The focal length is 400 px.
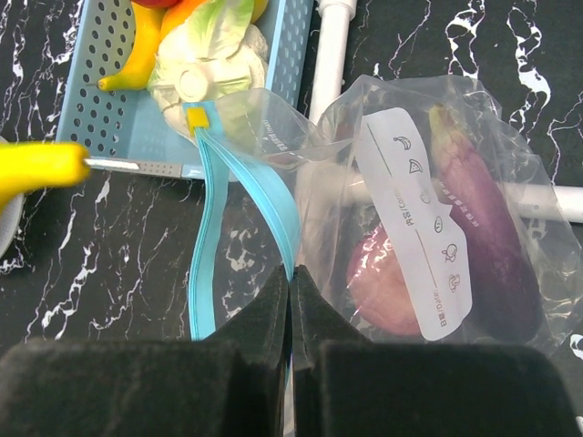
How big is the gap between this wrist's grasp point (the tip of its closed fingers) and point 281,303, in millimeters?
44

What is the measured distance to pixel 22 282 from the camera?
1.560 feet

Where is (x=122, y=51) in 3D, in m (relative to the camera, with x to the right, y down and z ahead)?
(-0.174, -0.172, 0.408)

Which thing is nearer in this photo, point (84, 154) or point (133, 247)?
point (84, 154)

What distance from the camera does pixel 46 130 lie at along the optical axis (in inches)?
19.43

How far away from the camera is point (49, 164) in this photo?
127mm

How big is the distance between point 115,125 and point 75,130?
0.049 meters

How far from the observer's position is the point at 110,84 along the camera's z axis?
388 millimetres

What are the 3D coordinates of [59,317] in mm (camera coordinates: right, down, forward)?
(-265, 113, 449)

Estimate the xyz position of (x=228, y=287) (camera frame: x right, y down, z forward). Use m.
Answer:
(-0.061, 0.066, 0.380)

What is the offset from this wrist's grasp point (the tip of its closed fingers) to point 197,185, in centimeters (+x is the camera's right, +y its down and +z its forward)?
(-9.6, -5.5, 25.8)

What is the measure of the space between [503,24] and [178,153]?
12.65 inches

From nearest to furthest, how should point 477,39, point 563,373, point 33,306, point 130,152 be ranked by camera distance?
point 563,373 → point 477,39 → point 130,152 → point 33,306

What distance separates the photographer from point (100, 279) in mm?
435

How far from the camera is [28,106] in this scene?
510 mm

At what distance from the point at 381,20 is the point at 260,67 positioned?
0.129 metres

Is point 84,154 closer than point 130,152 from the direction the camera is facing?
Yes

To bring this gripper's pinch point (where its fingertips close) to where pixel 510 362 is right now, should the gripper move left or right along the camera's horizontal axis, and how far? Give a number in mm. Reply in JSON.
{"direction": "right", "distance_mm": 19}

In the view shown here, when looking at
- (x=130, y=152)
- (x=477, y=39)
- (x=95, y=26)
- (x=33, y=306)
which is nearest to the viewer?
(x=477, y=39)

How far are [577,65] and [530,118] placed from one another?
0.053 m

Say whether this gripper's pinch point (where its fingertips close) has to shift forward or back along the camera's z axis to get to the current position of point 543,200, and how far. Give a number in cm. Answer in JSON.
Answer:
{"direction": "forward", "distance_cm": 12.0}

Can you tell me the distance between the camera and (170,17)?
38.2 centimetres

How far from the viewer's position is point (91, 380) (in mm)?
32

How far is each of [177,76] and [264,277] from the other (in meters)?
0.191

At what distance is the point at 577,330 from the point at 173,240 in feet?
1.175

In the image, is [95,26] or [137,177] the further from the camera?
[137,177]

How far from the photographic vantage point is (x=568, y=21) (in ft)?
1.015
